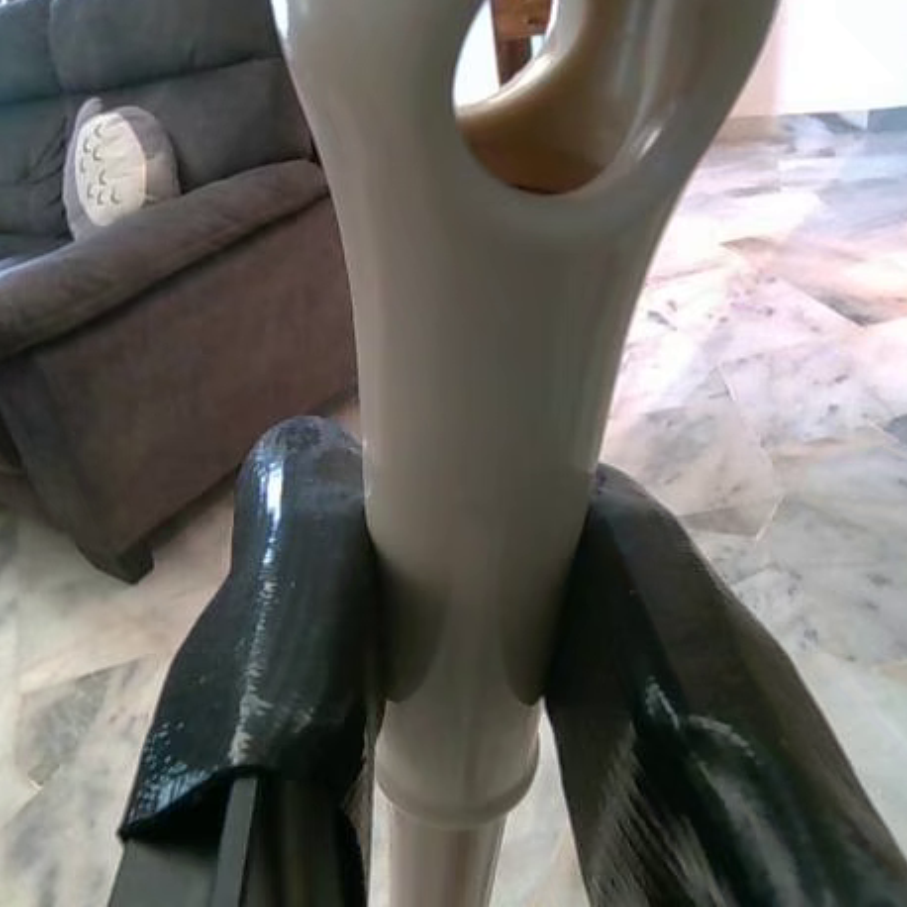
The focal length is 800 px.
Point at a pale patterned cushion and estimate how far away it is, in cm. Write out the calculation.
Position in the image: (125, 157)
Edges: (64, 178), (167, 133)
Apparent size = √((167 − 64)² + (178 − 133)²) = 112 px
True size ≈ 21.4 cm
Depth = focal length × true size / apparent size = 800 × 21.4 / 112 = 152.9 cm
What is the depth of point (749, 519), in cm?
118.2
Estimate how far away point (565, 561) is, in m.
0.095
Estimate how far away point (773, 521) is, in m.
1.171
